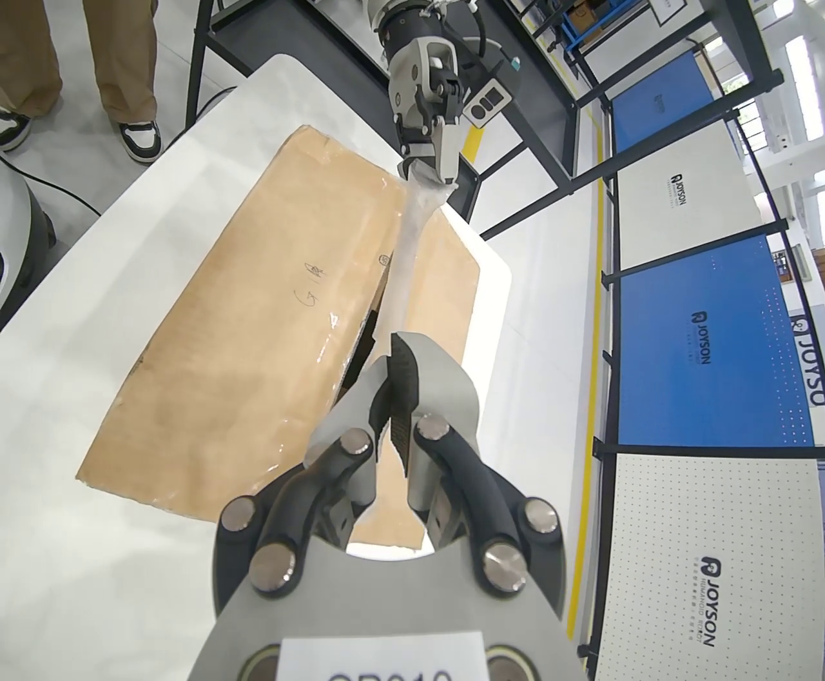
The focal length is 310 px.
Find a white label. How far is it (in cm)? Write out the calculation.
Pixel: (430, 656)
Opposite edges: (280, 656), (485, 656)
Apparent size = 485 - 280 = 205 px
Real size: about 3.5 cm
Distance = focal length * real size / apparent size = 310 * 3.5 / 205 = 5.3 cm
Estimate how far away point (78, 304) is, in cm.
28.7
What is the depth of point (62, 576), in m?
0.25
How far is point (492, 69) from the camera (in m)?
0.31
